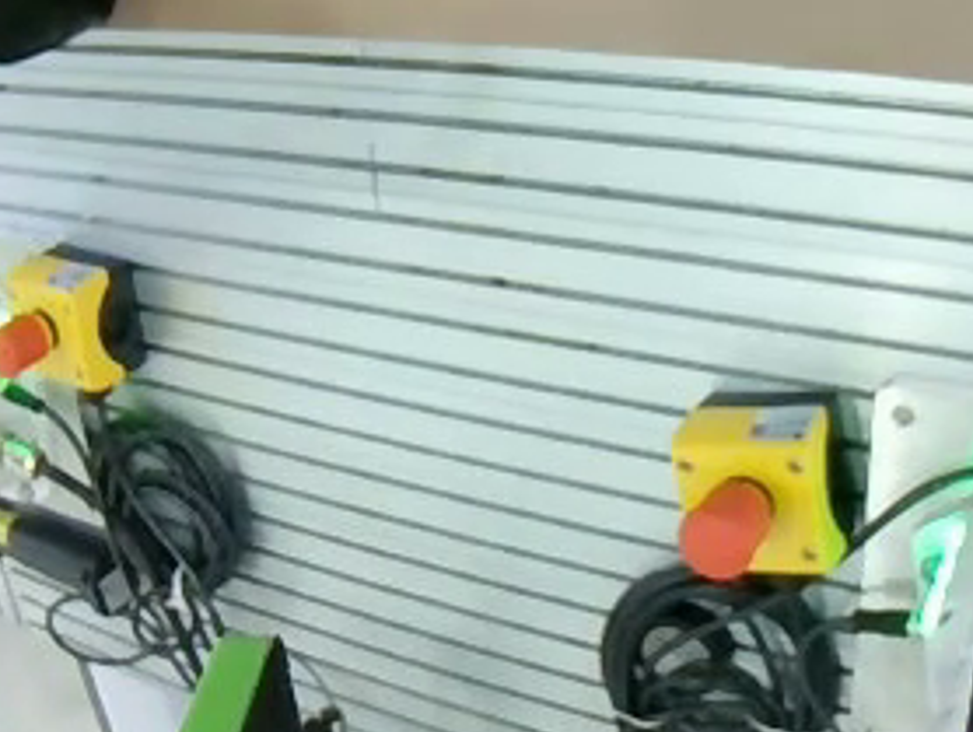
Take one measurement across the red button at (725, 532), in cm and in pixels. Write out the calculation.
Actual size ≈ 4.9 cm
Endpoints: (692, 566), (766, 492)
Size in the image = sqrt((766 - 692)^2 + (566 - 492)^2) = 105 px
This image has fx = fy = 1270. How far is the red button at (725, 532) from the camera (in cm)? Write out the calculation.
Distance from the camera = focal length * actual size / size in the image = 1270 * 4.9 / 105 = 59.3 cm
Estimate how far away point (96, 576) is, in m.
0.921
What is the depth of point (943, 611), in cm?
55.1
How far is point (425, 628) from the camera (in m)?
0.840
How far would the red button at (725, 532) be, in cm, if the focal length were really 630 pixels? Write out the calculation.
Distance from the camera = focal length * actual size / size in the image = 630 * 4.9 / 105 = 29.4 cm
